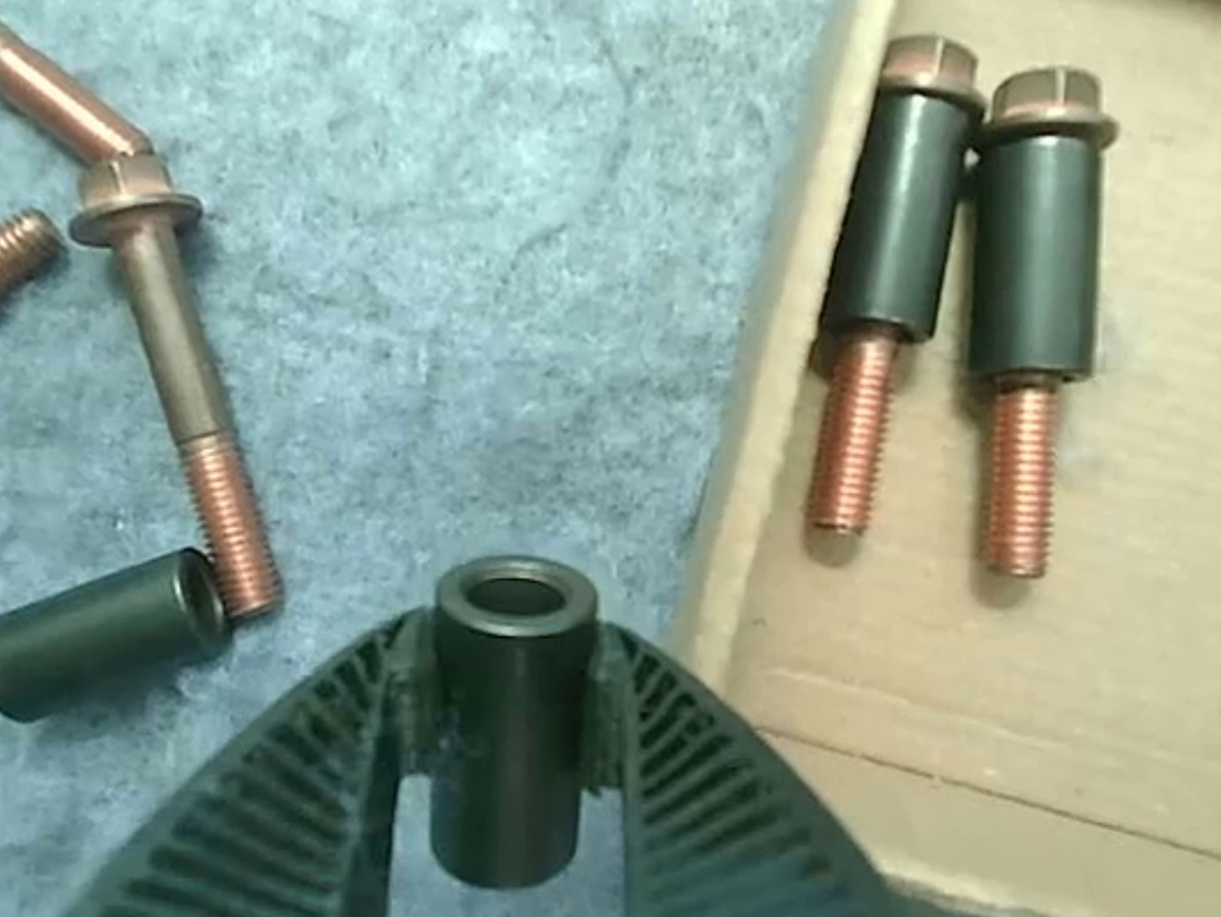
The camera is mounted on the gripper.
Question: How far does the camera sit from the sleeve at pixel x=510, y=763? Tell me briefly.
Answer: 4.4 inches.

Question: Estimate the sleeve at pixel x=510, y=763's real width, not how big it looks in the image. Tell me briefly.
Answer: About 0.6 inches, judging by the image.

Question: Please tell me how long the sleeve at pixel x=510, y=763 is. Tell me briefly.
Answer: Maybe 1.5 inches.

